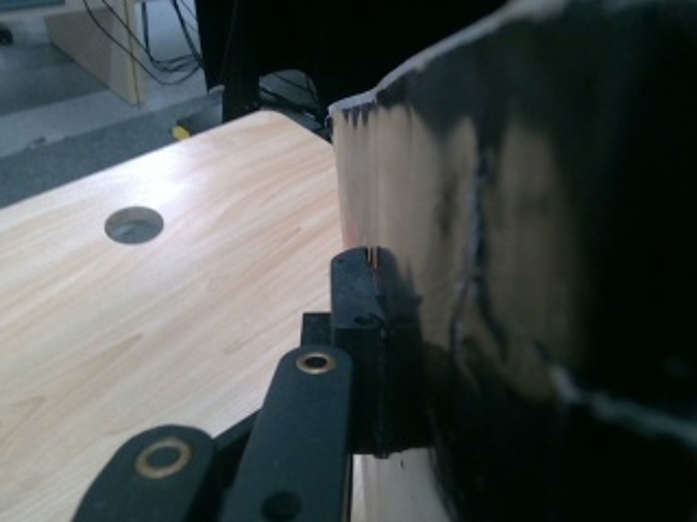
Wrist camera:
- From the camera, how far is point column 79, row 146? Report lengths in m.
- 1.422 m
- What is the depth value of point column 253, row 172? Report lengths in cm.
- 50.0 cm
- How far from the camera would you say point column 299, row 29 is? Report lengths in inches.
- 62.1 in
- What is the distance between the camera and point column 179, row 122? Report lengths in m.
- 1.612 m
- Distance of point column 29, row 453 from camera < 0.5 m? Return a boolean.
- true
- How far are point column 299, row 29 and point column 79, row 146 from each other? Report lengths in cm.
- 80.5 cm
